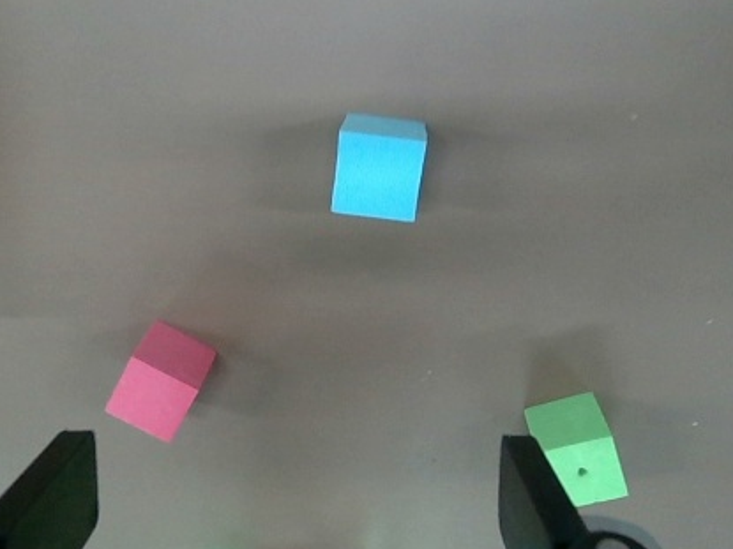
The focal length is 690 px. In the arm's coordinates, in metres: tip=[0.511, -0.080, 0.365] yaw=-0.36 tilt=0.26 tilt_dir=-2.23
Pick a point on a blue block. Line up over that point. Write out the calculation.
Blue block: pixel (380, 157)
Spot straight below the gripper: (366, 121)
Offset right in the image ~ 0.010 m
Offset up in the image ~ -0.019 m
Image right, in the arm's axes = (cos(yaw), sin(yaw)) = (cos(-0.36), sin(-0.36)) = (0.936, -0.352)
Image up, in the arm's axes = (-sin(yaw), cos(yaw)) = (0.352, 0.936)
Move = offset right * image right + offset up * image up = 0.010 * (0.936, -0.352) + (-0.019) * (0.352, 0.936) = (0.003, -0.021) m
New position = tip + move = (0.511, -0.080) + (0.003, -0.021) = (0.514, -0.101) m
Distance to move = sqrt(0.003**2 + (-0.021)**2) = 0.021 m
Lined up before the move (within 0.02 m)? 0.021 >= 0.02, so no
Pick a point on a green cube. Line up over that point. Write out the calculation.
Green cube: pixel (569, 426)
Spot straight below the gripper: (366, 121)
Offset right in the image ~ 0.162 m
Offset up in the image ~ -0.251 m
Image right, in the arm's axes = (cos(yaw), sin(yaw)) = (cos(-0.36), sin(-0.36)) = (0.936, -0.352)
Image up, in the arm's axes = (-sin(yaw), cos(yaw)) = (0.352, 0.936)
Move = offset right * image right + offset up * image up = 0.162 * (0.936, -0.352) + (-0.251) * (0.352, 0.936) = (0.063, -0.292) m
New position = tip + move = (0.511, -0.080) + (0.063, -0.292) = (0.574, -0.372) m
Distance to move = sqrt(0.063**2 + (-0.292)**2) = 0.299 m
Lined up before the move (within 0.02 m)? 0.299 >= 0.02, so no
